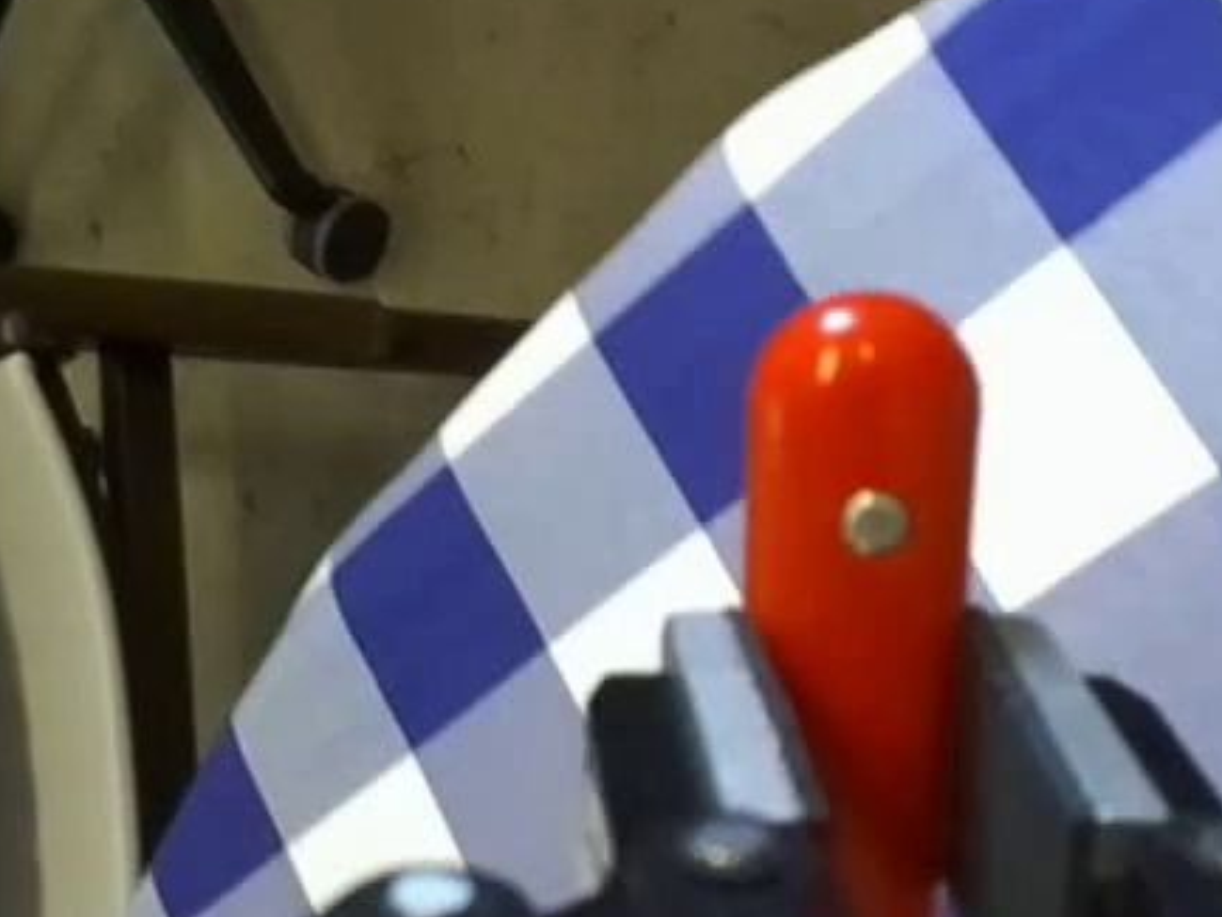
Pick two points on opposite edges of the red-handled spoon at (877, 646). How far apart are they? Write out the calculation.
True size ≈ 1.6 cm
Edges: (759, 640), (962, 651)
Size in pixels = √((962 − 759)² + (651 − 640)²) = 203 px
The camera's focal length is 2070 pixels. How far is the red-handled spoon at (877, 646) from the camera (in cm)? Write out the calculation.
Depth = focal length × true size / size in pixels = 2070 × 1.6 / 203 = 16.3 cm
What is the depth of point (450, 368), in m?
1.280
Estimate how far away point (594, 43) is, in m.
1.339
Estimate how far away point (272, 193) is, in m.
1.370
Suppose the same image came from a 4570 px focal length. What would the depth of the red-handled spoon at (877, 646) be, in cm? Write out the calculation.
Depth = focal length × true size / size in pixels = 4570 × 1.6 / 203 = 36.0 cm
